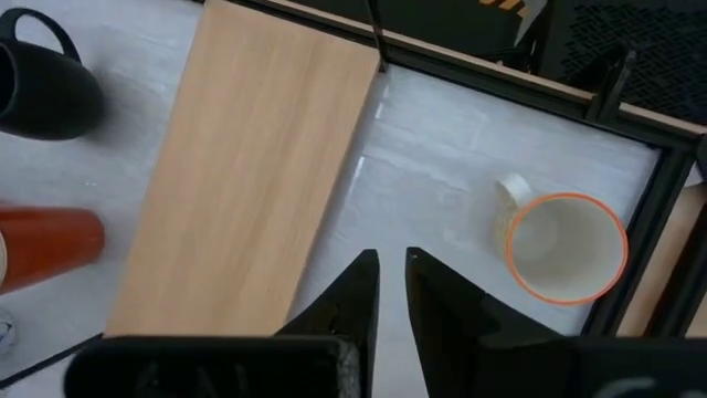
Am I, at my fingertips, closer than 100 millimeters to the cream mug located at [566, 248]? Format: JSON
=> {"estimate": false}
